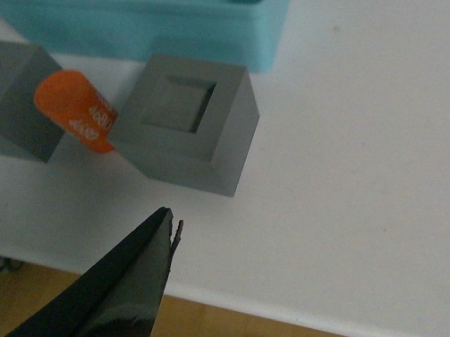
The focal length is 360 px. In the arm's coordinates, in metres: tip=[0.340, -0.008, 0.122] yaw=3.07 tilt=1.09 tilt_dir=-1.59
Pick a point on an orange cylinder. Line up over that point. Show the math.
Orange cylinder: at (67, 98)
Going straight down, the gripper lands at: (306, 303)
Gap right in the picture: about -0.197 m
Gap up in the picture: about 0.148 m
Picture right, in the arm's axes = (cos(yaw), sin(yaw)) = (cos(3.07), sin(3.07)) = (-0.997, 0.072)
Picture up, in the arm's axes = (-sin(yaw), cos(yaw)) = (-0.072, -0.997)
Move = gap right * picture right + gap up * picture up = -0.197 * (-0.997, 0.072) + 0.148 * (-0.072, -0.997) = (0.186, -0.162) m
Goal = tip + move = (0.340, -0.008) + (0.186, -0.162) = (0.526, -0.170) m
Distance to move = sqrt(0.186^2 + (-0.162)^2) = 0.247 m
Lined up to begin with (within 0.02 m)? 0.247 >= 0.02, so no
